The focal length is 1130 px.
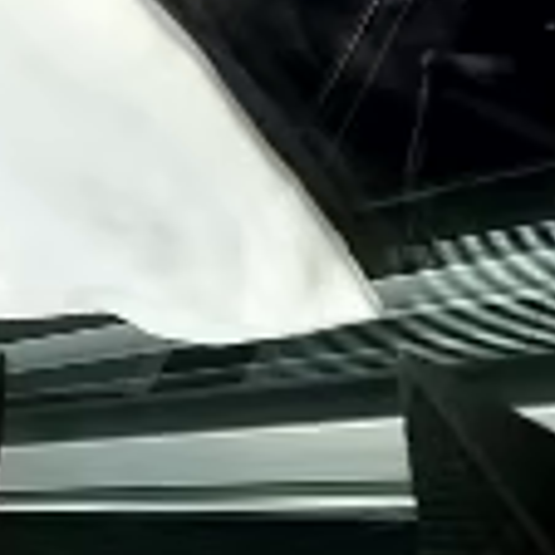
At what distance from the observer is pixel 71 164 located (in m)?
0.271

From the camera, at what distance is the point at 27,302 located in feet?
1.058

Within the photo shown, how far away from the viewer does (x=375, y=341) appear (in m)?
0.286

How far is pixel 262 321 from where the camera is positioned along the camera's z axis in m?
0.286

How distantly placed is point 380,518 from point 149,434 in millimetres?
74

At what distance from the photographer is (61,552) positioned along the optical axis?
1.338 feet

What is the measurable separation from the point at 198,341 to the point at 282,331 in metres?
0.030

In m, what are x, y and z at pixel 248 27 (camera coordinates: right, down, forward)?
(-0.006, -0.051, 0.228)

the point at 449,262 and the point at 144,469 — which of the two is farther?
the point at 144,469

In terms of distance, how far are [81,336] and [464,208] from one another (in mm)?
133

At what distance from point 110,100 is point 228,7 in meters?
0.040

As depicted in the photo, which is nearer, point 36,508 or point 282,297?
point 282,297

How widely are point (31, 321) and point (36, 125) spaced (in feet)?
0.274

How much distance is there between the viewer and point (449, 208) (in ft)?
0.805

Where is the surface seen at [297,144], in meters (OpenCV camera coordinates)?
(0.004, -0.029, 0.247)

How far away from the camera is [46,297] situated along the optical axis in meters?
0.317

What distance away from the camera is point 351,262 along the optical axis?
265mm

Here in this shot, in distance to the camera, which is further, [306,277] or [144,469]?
[144,469]

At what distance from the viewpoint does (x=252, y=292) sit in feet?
0.910

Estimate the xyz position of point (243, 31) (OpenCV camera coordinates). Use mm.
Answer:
(-7, -50, 229)

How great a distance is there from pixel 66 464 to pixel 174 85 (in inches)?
7.34
